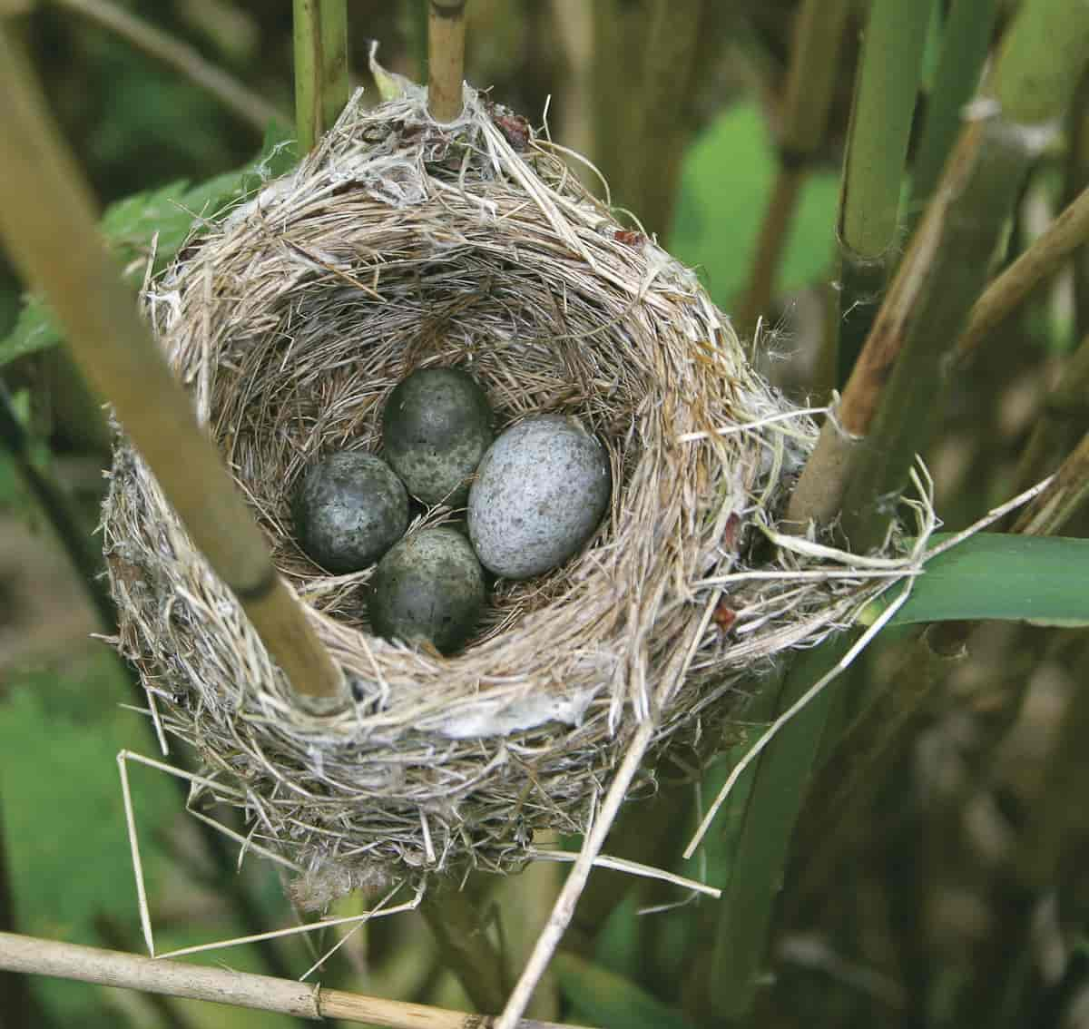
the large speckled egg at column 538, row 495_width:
0.7 inches.
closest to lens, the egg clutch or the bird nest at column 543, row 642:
The bird nest.
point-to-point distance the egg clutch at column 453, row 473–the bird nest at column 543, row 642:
2.4 inches.
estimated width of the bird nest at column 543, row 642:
3.8 inches.
